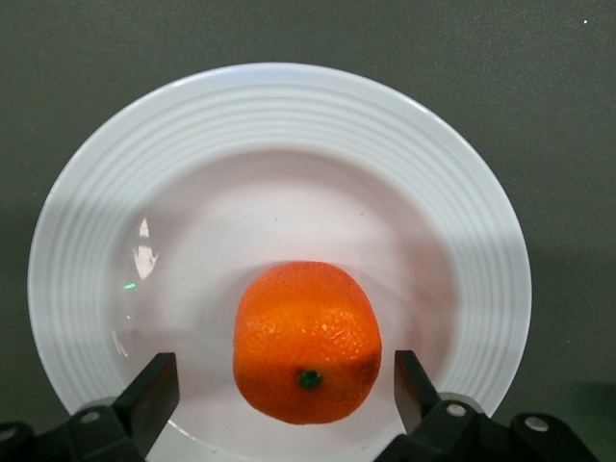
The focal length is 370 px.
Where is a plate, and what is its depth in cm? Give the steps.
Position in the image: (279, 107)
Edges: (29, 262), (528, 262)
Size in pixels = 528 - 29 = 499 px
True size ~ 21.1 cm
Distance from the camera = focal length * true size / size in pixels = 370 * 21.1 / 499 = 15.6 cm
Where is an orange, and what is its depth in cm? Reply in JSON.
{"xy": [307, 354], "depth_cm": 13.4}
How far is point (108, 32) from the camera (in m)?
0.16
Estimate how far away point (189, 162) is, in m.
0.15
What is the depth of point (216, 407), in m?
0.19
